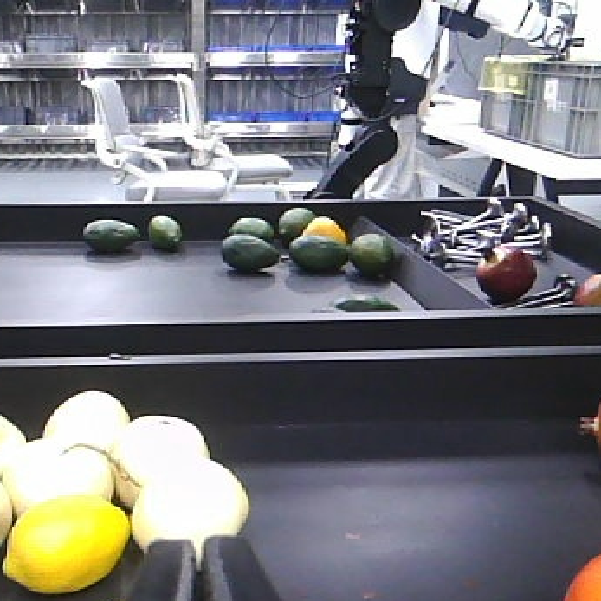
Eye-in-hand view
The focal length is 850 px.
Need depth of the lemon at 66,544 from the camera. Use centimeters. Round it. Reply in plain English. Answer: I'd say 58 centimeters.
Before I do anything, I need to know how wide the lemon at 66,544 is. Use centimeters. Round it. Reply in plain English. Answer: roughly 8 centimeters
